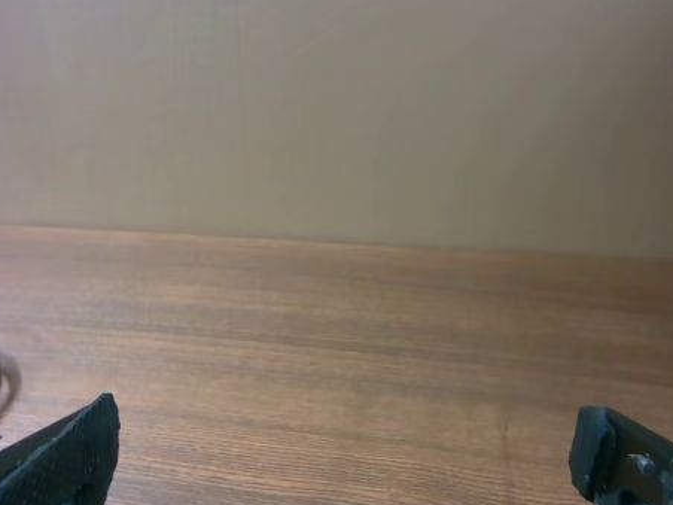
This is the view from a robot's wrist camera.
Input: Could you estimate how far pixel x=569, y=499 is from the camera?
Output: 0.288 meters
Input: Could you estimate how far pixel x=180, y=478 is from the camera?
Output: 0.308 meters
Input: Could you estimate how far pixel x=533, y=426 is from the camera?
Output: 0.342 meters
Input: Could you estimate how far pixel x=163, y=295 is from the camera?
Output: 0.516 meters
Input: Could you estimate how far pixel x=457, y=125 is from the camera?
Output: 0.557 meters
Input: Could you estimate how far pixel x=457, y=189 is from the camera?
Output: 0.589 meters
